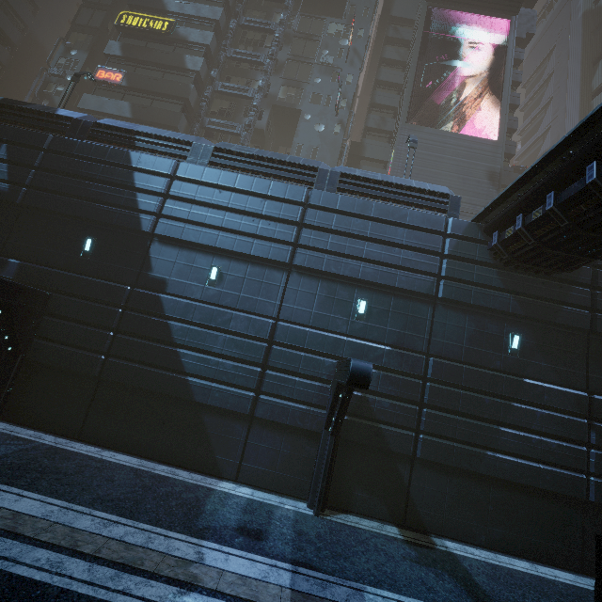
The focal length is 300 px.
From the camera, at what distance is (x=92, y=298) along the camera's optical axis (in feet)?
39.4

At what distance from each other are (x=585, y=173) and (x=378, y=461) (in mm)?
10876

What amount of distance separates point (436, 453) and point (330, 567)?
5.44m

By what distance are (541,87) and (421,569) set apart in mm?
80321

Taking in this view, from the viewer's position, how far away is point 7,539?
5766 mm

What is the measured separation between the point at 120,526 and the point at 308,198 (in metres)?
12.5

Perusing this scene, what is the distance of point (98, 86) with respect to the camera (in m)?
26.5

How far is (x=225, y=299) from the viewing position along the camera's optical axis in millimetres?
12156

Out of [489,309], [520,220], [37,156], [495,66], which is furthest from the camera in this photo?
[495,66]

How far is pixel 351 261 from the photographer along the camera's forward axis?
483 inches

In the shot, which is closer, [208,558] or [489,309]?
[208,558]

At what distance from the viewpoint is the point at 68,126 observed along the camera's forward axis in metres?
14.6

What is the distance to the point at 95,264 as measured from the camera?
1251cm

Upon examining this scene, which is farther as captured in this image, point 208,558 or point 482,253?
point 482,253

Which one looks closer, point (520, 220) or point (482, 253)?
point (520, 220)

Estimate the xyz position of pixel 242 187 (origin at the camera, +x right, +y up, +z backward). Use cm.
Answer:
(-255, 491, -1304)

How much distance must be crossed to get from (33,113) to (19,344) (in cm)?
1163

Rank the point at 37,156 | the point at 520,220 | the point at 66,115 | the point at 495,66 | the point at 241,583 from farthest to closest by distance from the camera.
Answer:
the point at 495,66 → the point at 66,115 → the point at 37,156 → the point at 520,220 → the point at 241,583

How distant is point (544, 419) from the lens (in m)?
10.9

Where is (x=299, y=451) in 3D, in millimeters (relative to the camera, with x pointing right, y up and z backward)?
(-51, -5458, -10883)

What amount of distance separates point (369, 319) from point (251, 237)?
19.3 ft

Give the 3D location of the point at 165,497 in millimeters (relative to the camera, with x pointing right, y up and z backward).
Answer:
(-3881, -5599, -8594)

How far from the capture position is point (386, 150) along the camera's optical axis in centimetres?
2975
